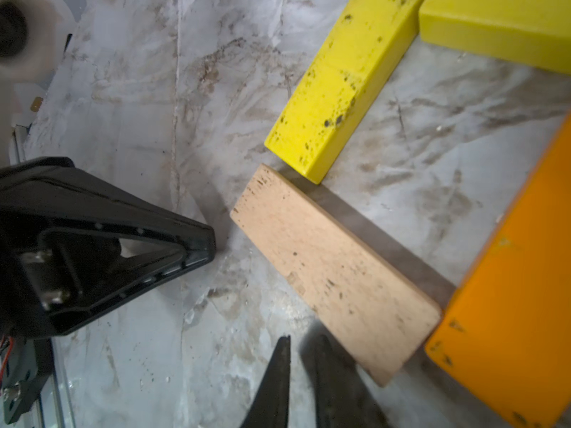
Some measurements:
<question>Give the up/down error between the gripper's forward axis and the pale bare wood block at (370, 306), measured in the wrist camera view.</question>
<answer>up by 2.7 cm</answer>
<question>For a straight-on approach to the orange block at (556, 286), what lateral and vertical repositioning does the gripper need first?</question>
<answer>right by 6.2 cm, then up by 4.6 cm</answer>
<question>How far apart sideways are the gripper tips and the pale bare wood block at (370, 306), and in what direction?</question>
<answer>right by 2.2 cm</answer>
